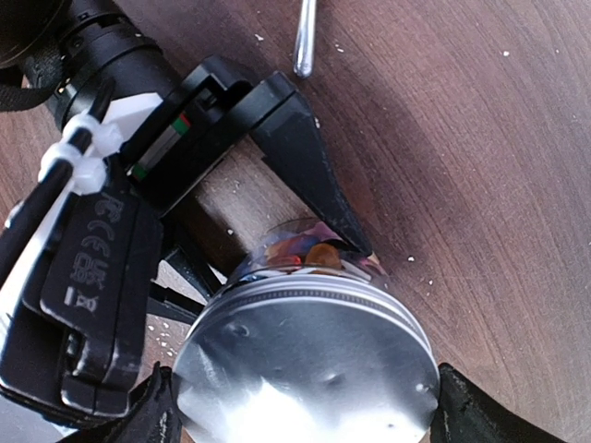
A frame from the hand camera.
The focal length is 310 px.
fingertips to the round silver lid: 0.2cm right, 1.9cm up, 0.4cm back
